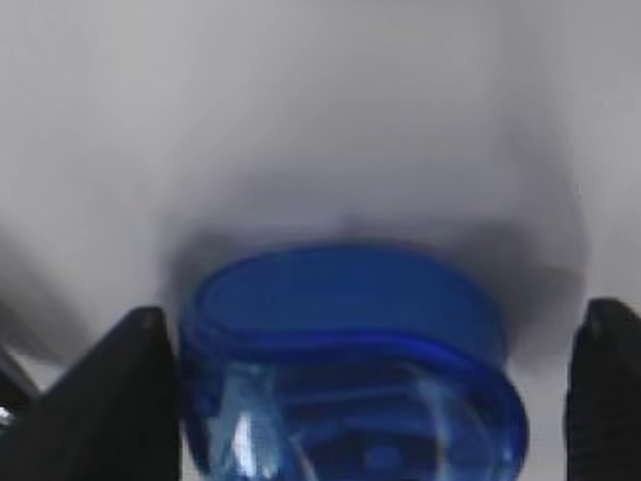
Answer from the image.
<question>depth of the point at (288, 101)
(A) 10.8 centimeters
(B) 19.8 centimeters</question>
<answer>(A)</answer>
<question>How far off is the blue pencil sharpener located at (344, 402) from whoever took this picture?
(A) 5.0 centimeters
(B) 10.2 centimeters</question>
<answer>(B)</answer>
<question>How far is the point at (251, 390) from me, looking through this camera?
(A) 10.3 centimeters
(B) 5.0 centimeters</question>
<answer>(A)</answer>
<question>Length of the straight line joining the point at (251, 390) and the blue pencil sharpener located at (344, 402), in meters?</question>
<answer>0.010 meters</answer>
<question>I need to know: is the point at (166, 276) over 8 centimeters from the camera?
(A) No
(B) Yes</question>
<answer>(B)</answer>
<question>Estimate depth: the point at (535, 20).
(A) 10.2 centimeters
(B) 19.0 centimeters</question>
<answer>(A)</answer>
